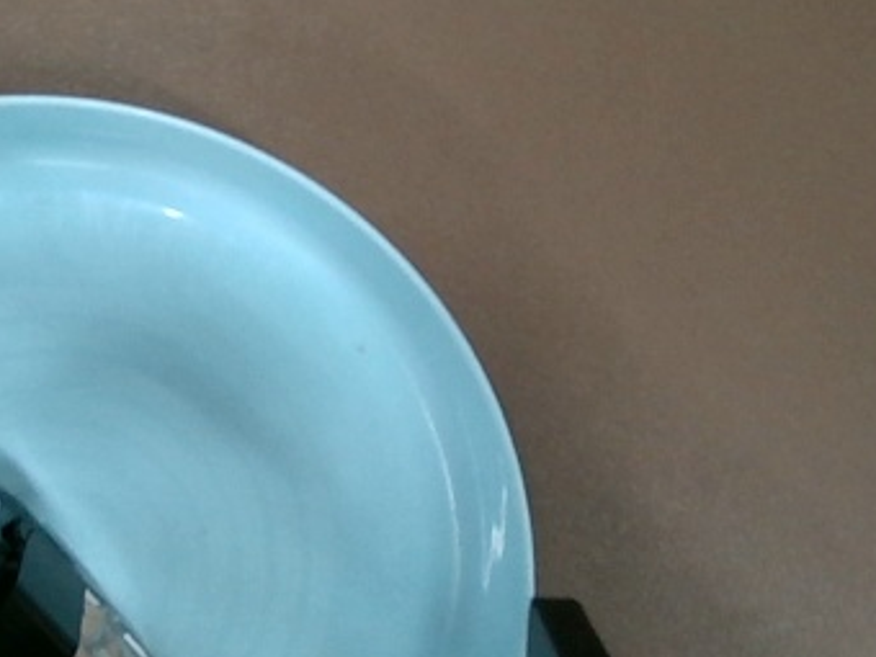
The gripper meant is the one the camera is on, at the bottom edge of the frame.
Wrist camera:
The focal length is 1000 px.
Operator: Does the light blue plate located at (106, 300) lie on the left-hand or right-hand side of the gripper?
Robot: Left for the light blue plate located at (106, 300).
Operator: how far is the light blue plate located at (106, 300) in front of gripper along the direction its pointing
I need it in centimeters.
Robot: Approx. 3.8 centimeters.
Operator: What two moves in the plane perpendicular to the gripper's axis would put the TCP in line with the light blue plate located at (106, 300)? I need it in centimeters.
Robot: Shift 2.7 centimeters to the left and 5.4 centimeters up.
